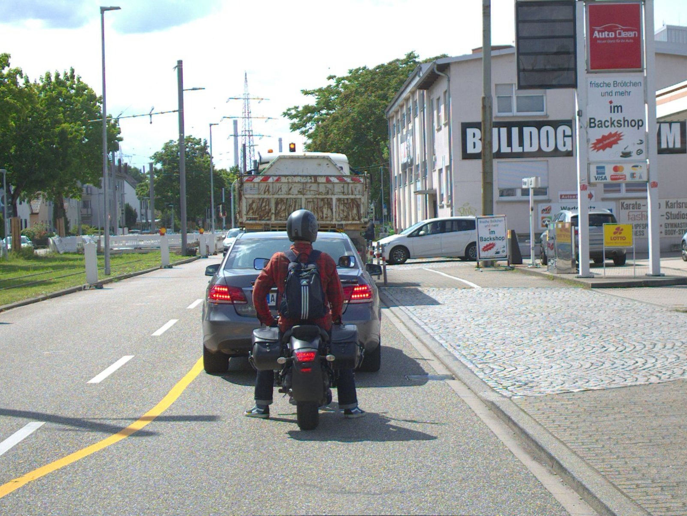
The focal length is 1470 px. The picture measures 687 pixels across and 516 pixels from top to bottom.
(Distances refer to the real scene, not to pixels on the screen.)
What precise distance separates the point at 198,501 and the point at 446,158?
57.9 meters

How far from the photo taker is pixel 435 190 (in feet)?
208

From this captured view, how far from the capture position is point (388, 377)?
1517 cm

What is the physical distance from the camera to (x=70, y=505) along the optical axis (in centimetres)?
824

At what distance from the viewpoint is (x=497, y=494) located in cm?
841

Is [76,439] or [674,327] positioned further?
[674,327]

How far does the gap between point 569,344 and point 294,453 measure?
26.7 feet

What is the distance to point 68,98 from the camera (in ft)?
260

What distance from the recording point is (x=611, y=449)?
383 inches

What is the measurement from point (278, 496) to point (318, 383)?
2.33m

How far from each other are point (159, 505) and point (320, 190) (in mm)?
19992

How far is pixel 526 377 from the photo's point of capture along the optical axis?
47.4ft

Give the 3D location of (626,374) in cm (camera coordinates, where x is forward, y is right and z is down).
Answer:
(1427, 275, 113)

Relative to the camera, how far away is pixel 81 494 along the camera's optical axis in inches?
335

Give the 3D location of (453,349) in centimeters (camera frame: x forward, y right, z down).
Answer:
(1795, 134, 111)

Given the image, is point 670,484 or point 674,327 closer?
point 670,484

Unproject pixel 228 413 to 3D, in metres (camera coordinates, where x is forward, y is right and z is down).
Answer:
(12.25, -0.95, 1.28)

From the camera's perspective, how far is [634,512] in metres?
7.62

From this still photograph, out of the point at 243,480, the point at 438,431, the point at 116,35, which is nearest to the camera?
the point at 243,480

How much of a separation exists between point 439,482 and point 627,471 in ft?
3.67

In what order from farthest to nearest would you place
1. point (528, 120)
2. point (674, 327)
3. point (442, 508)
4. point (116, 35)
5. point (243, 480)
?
point (528, 120) → point (116, 35) → point (674, 327) → point (243, 480) → point (442, 508)

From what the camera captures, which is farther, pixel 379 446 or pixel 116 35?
pixel 116 35

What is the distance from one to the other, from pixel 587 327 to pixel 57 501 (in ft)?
42.2
